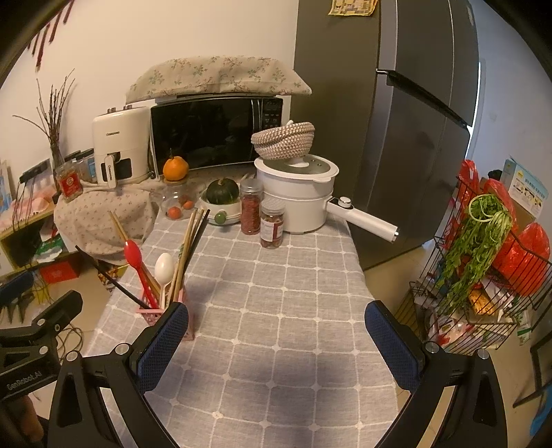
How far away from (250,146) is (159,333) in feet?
2.341

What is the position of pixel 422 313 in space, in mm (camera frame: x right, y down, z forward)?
(422, 206, 489)

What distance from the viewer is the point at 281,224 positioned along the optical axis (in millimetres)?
515

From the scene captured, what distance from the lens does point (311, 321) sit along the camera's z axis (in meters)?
0.385

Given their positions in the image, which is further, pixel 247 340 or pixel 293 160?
pixel 293 160

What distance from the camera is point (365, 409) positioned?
0.236 metres

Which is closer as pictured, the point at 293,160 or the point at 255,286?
the point at 255,286

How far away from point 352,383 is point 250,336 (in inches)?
7.78

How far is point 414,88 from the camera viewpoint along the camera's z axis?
1.406 ft

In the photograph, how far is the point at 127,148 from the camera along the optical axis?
546 mm

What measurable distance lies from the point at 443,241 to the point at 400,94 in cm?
43.4

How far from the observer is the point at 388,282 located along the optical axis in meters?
0.888

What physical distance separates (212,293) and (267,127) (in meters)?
0.567

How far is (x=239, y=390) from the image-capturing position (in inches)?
10.61

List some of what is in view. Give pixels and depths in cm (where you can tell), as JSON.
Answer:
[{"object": "white electric pot", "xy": [300, 196], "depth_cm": 51.3}, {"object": "holder", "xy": [157, 312]}, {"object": "green squash", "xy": [222, 191], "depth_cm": 58.4}, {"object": "wire rack", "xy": [483, 275]}]

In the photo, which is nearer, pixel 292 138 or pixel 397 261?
pixel 292 138

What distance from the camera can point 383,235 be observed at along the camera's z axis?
477 mm

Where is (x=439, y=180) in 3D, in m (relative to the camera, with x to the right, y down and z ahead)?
(0.761, -0.295, 0.758)
